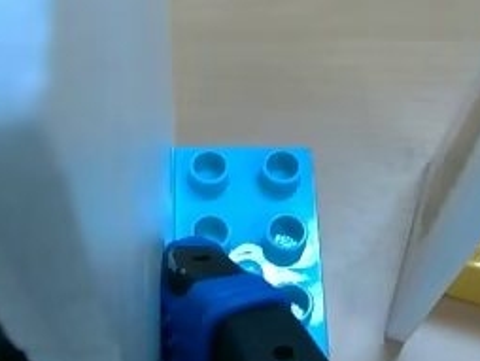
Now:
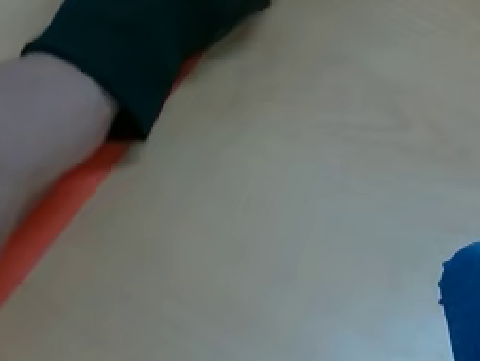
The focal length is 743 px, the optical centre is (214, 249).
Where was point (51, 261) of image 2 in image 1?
out of view
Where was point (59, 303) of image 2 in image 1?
out of view
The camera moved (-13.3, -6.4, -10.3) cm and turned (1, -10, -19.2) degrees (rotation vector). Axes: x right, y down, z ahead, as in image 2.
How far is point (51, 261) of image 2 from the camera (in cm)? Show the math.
Same point in image 1: out of view, so can't triangulate
Estimated depth ≈ 35.6 cm
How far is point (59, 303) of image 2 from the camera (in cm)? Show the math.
Same point in image 1: out of view, so can't triangulate
Estimated depth ≈ 34.5 cm
